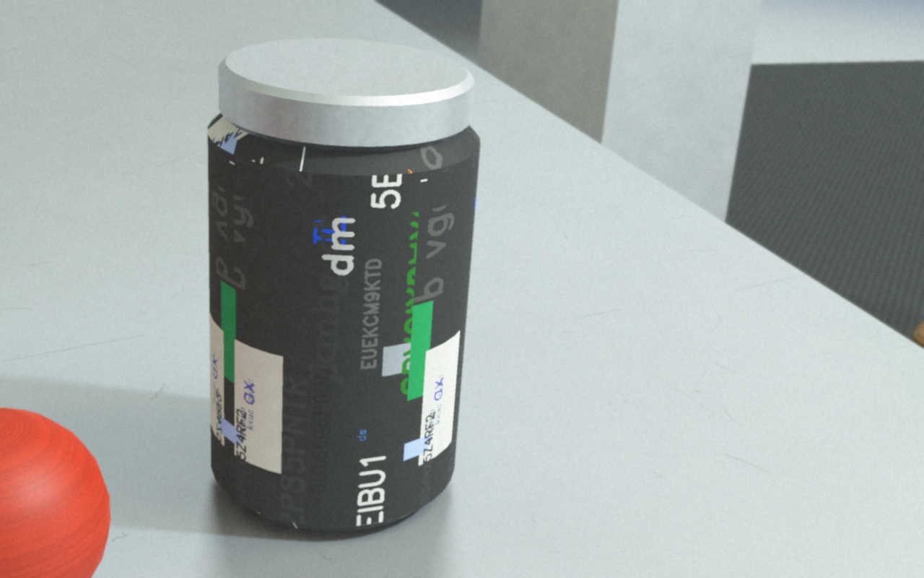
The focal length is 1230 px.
Prompt: Guess how far the jar located at (338, 277) is from the lens.
A: 0.658 metres
B: 0.336 metres
Response: B

Prompt: Give me the depth of the spot at (206, 439).
A: 0.420 metres
B: 0.783 metres
C: 1.459 metres
D: 0.226 metres
Response: A

Prompt: So how far away from us is the spot at (554, 558) in this picture?
A: 0.372 metres
B: 0.187 metres
C: 0.736 metres
Response: A

Prompt: camera to the spot at (51, 505) distance pls
A: 0.109 metres
B: 0.065 metres
C: 0.182 metres
D: 0.303 metres
Response: D

Prompt: Estimate the true distance between the spot at (51, 505) and the jar located at (338, 277).
A: 0.202 metres
B: 0.094 metres
C: 0.138 metres
D: 0.064 metres
Response: B

